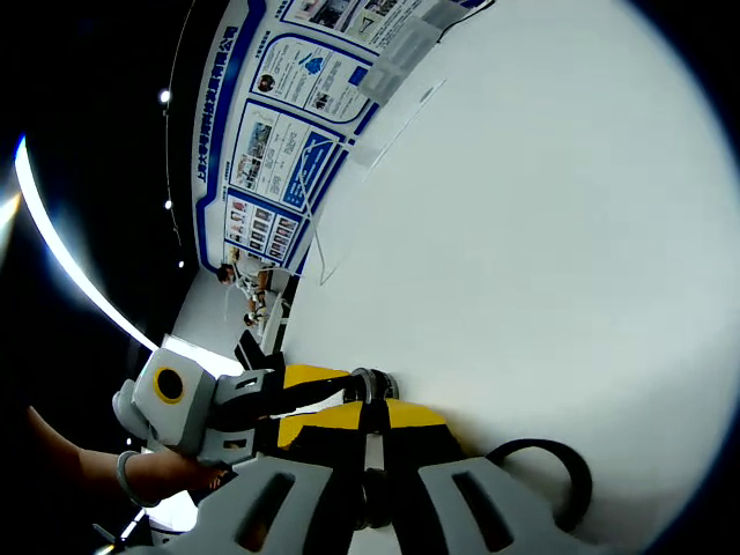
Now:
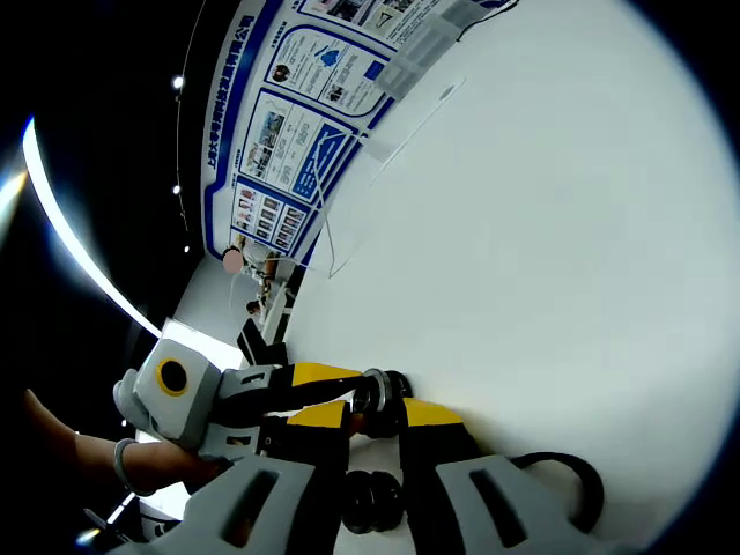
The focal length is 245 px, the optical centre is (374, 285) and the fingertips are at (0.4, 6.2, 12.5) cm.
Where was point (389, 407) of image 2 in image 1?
[377, 405]
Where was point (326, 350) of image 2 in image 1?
[320, 354]
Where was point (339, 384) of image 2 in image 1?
[328, 384]
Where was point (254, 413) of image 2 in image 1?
[249, 417]
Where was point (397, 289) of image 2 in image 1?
[383, 289]
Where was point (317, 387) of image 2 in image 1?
[307, 389]
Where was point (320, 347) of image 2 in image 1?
[315, 351]
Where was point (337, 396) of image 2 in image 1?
[327, 396]
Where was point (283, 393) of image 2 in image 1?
[278, 394]
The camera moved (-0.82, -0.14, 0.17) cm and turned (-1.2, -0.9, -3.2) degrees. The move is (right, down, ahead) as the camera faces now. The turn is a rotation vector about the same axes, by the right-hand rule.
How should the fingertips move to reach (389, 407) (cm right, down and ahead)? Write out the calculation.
In image 1: (377, 405)
Lens distortion: too large to triangulate
Depth ≈ 11.9 cm
Right of the camera ≈ 0.8 cm
Down from the camera ≈ 6.5 cm
Offset = (right, down, depth) − fingertips = (0.8, 6.5, 11.9) − (0.4, 6.2, 12.5) = (0.4, 0.3, -0.6) cm
Between the fingers? yes
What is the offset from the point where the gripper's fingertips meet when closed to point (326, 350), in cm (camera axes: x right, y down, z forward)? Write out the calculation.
In image 1: (320, 354)
Lens distortion: small
Corrected for the turn = (320, 354) rotated by (1.2, 0.9, 3.2) degrees = (321, 345)
Disparity in x = 321 − 326 = -5 px, too small to triangulate
Depth ≈ 29.0 cm
Right of the camera ≈ -5.9 cm
Down from the camera ≈ 8.0 cm
Offset = (right, down, depth) − fingertips = (-5.9, 8.0, 29.0) − (0.4, 6.2, 12.5) = (-6.3, 1.8, 16.5) cm
Between the fingers? no
